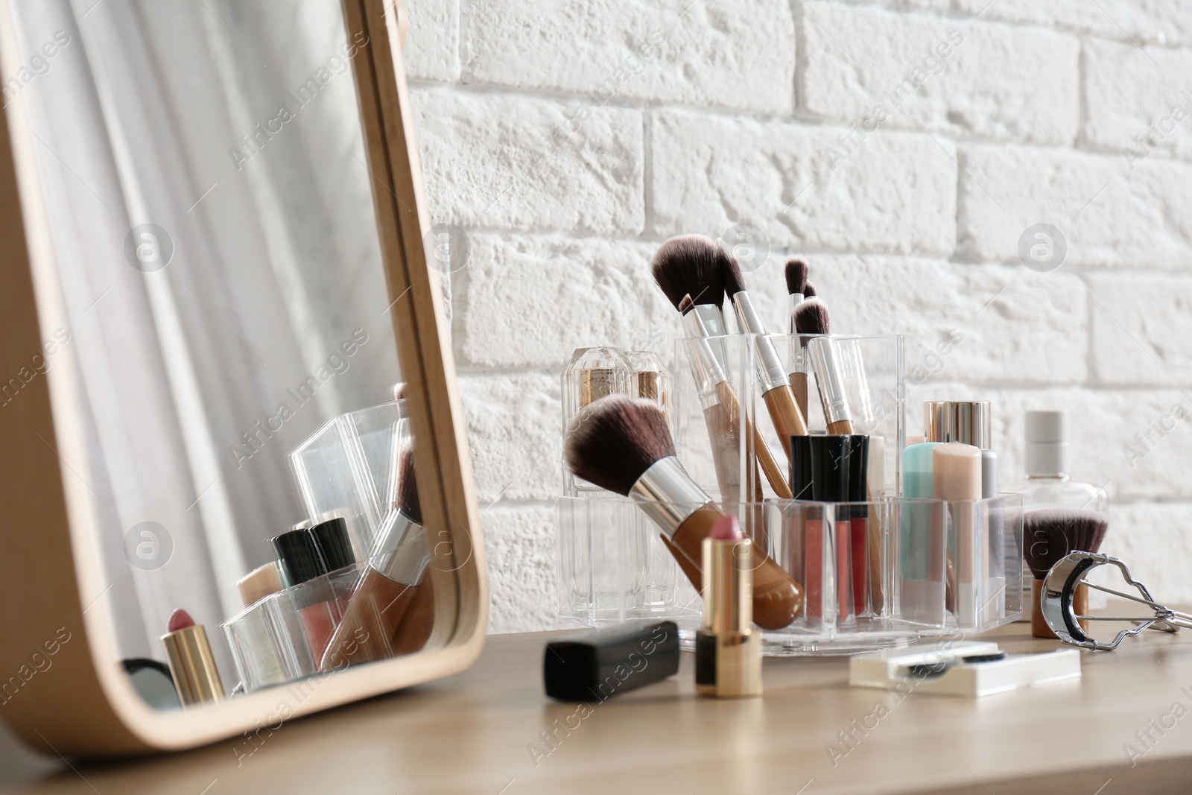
Q1. Depth reading at the lip gloss tube @ <837, 495>?
A1. 72.7 cm.

Q2. I want the one farther from the camera, the makeup brush @ <667, 492> or the glass perfume bottle @ <1050, 477>.
A2. The glass perfume bottle.

Q3. How far off is the gold cap container @ <727, 624> from whoever took this picture?
A3. 66.3 cm.

Q4. how far the gold cap container @ <727, 624> from the lip gloss tube @ <837, 495>
A4. 9.9 cm.

Q5. dist the glass perfume bottle @ <1050, 477> to the makeup brush @ <667, 492>?
A5. 27.1 cm.

Q6. what depth is the black lipstick cap @ <611, 661> at
A6. 66.8 cm.

